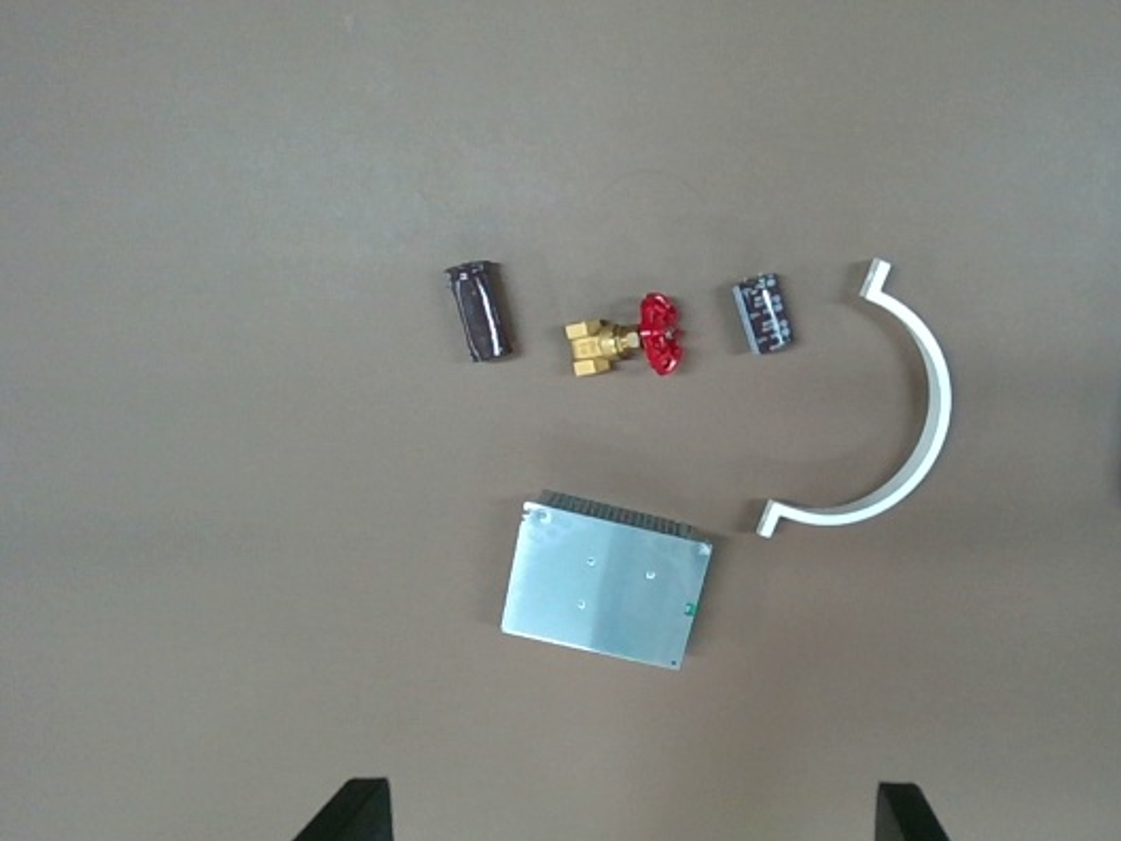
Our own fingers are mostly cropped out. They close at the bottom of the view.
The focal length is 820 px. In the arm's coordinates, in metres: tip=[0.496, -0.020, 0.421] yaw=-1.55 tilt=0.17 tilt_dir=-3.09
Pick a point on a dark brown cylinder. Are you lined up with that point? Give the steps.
Dark brown cylinder: pixel (482, 312)
Spot straight below the gripper: (666, 451)
Offset right in the image ≈ -0.117 m
Offset up in the image ≈ 0.098 m
Image right, in the arm's axes = (cos(yaw), sin(yaw)) = (cos(-1.55), sin(-1.55)) = (0.021, -1.000)
Image up, in the arm's axes = (-sin(yaw), cos(yaw)) = (1.000, 0.021)
Move = offset right · image right + offset up · image up = -0.117 · (0.021, -1.000) + 0.098 · (1.000, 0.021) = (0.096, 0.119) m
New position = tip + move = (0.496, -0.020) + (0.096, 0.119) = (0.592, 0.099) m
Length of the move = √(0.096² + 0.119²) = 0.153 m
Lined up (within 0.02 m)? 0.153 ≥ 0.02, so no
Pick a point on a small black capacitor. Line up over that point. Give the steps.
Small black capacitor: pixel (766, 312)
Spot straight below the gripper: (666, 451)
Offset right in the image ≈ 0.066 m
Offset up in the image ≈ 0.095 m
Image right, in the arm's axes = (cos(yaw), sin(yaw)) = (cos(-1.55), sin(-1.55)) = (0.021, -1.000)
Image up, in the arm's axes = (-sin(yaw), cos(yaw)) = (1.000, 0.021)
Move = offset right · image right + offset up · image up = 0.066 · (0.021, -1.000) + 0.095 · (1.000, 0.021) = (0.096, -0.064) m
New position = tip + move = (0.496, -0.020) + (0.096, -0.064) = (0.592, -0.084) m
Length of the move = √(0.096² + (-0.064)²) = 0.115 m
Lined up before the move (within 0.02 m)? 0.115 ≥ 0.02, so no
